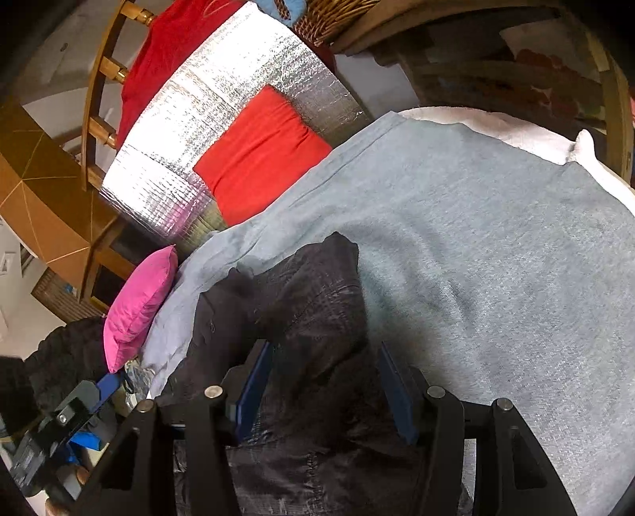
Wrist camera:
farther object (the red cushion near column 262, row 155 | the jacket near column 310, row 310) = The red cushion
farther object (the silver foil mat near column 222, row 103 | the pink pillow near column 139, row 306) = The silver foil mat
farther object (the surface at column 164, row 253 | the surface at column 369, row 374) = The surface at column 164, row 253
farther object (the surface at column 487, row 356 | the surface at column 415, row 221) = The surface at column 415, row 221
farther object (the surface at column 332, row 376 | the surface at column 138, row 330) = The surface at column 138, row 330
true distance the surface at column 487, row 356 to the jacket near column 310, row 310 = 15.6 cm
